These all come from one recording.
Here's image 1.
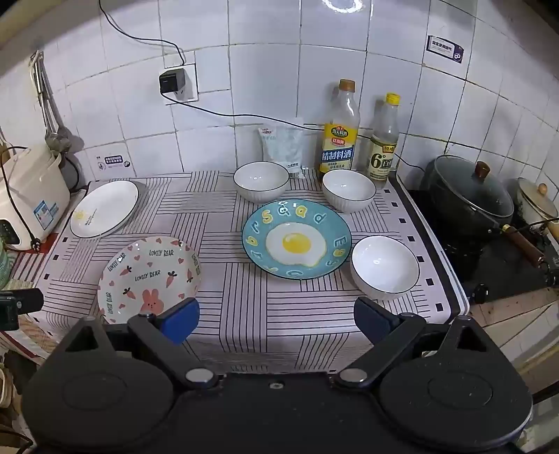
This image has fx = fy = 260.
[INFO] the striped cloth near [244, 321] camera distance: 0.380m
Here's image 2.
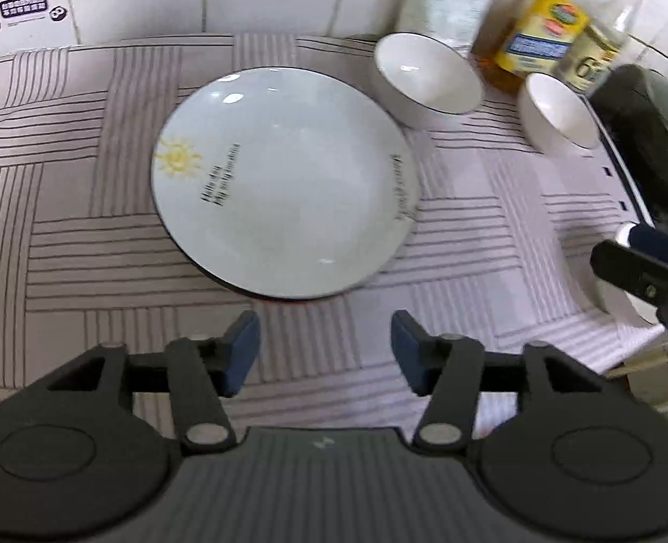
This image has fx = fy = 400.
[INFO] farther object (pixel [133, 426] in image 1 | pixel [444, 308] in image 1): Pixel [444, 308] in image 1
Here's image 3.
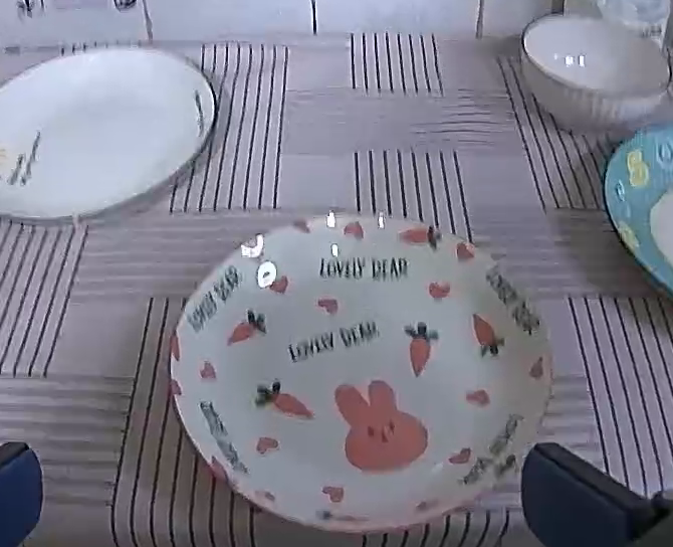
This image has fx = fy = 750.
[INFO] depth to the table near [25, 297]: 0.438m
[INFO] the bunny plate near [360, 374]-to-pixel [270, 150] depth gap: 0.137m
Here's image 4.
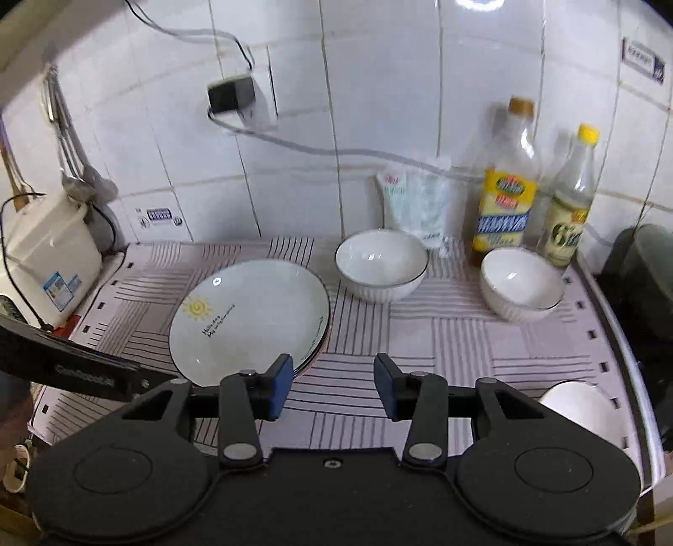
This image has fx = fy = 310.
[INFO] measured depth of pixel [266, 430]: 0.280m
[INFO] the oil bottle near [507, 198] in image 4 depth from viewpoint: 0.343m
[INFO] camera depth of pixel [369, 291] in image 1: 0.364m
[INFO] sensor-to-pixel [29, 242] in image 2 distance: 0.257m
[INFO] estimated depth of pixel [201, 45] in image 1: 0.413m
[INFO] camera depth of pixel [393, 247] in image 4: 0.421m
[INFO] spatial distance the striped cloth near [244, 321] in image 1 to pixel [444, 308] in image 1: 0.348m
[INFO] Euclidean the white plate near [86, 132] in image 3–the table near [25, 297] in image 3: 0.165m
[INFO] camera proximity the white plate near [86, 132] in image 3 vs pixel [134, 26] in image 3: The white plate near [86, 132] in image 3
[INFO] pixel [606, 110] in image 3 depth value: 0.522m
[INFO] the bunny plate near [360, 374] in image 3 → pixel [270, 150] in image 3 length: 0.206m
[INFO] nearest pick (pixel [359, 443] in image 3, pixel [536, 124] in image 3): Pixel [359, 443] in image 3
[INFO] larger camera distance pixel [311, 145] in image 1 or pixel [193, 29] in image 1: Pixel [311, 145] in image 1
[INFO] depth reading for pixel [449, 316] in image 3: 0.418m
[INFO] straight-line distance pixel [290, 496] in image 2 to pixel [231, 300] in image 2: 0.244m
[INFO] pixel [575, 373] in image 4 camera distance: 0.276m
